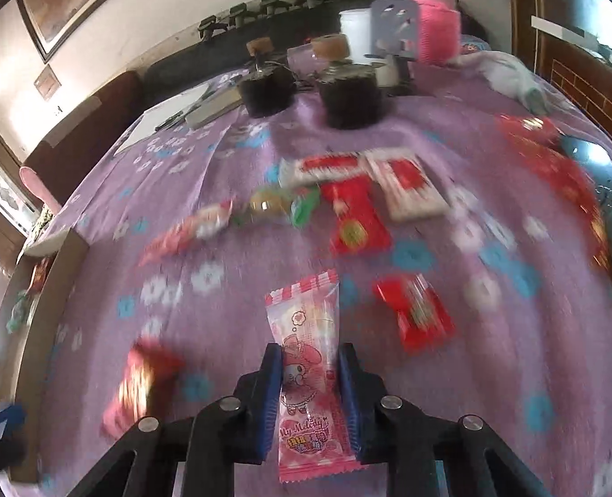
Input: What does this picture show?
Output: A black gripper is positioned around a pink wrapped packet on a floral tablecloth, with several other small wrapped items scattered around it.
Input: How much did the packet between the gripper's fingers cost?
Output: Can't tell from the photo.
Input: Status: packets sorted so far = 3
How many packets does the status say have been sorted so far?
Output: The status says 3 packets have been sorted so far.
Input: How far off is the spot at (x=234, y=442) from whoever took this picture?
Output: 6.0 cm
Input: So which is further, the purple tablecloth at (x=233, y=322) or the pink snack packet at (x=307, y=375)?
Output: the purple tablecloth
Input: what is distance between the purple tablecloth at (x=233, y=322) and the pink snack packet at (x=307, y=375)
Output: 6.3 cm
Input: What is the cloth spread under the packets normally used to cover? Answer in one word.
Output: Table
